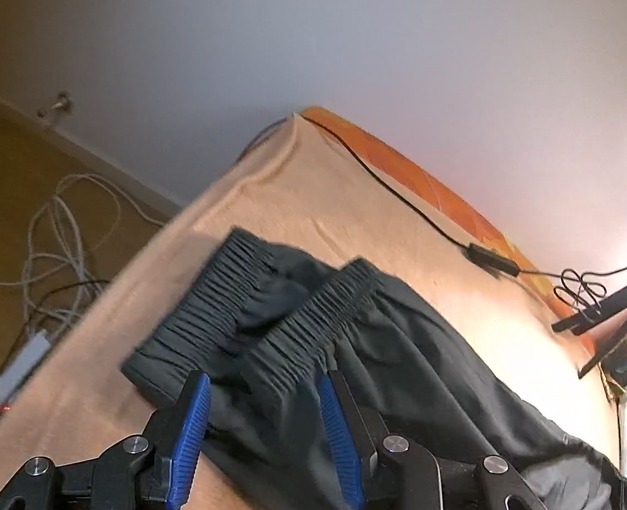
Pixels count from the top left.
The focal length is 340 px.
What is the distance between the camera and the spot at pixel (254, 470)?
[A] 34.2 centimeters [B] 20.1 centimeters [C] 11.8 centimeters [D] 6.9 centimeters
[C]
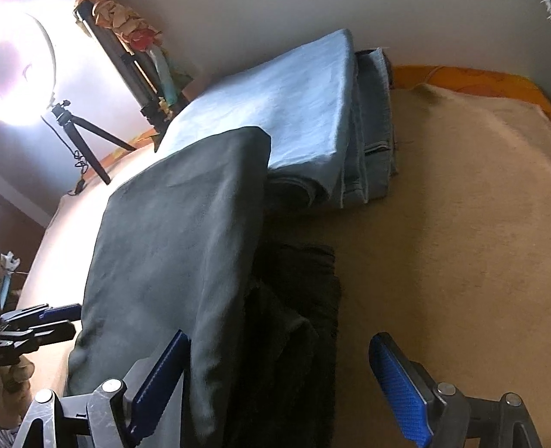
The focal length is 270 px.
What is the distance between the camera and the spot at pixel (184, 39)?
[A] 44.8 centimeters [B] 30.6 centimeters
[B]
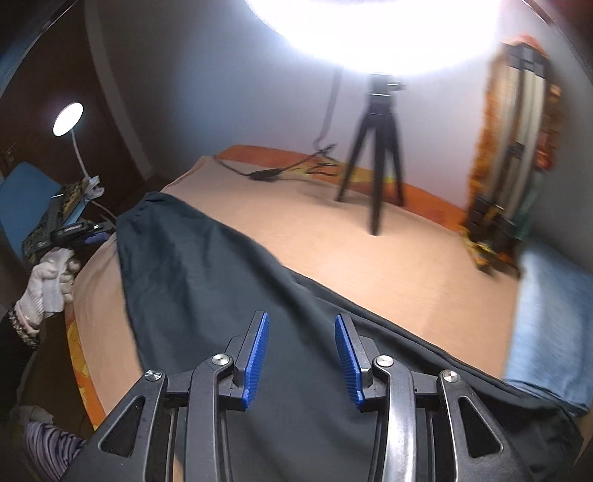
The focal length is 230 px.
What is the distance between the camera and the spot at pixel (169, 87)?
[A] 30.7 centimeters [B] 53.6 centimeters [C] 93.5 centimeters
[B]
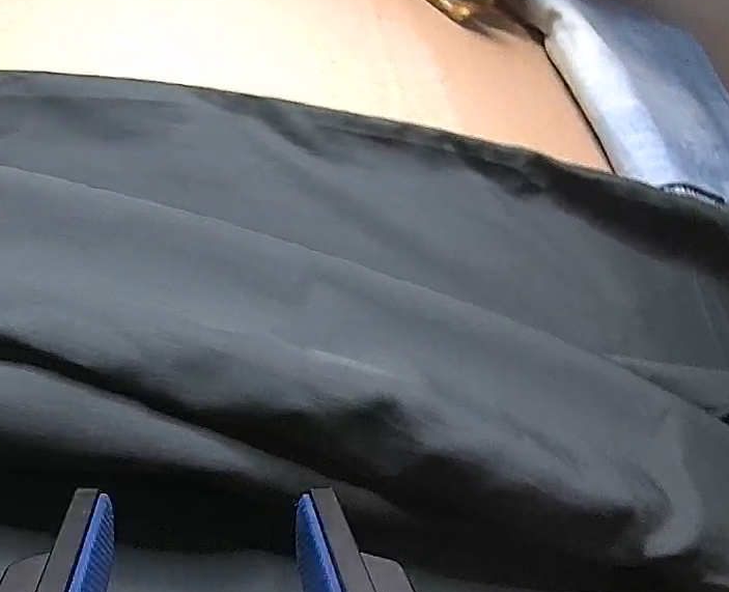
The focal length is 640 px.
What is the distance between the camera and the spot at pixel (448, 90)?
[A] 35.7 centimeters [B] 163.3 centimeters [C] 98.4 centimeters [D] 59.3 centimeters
[A]
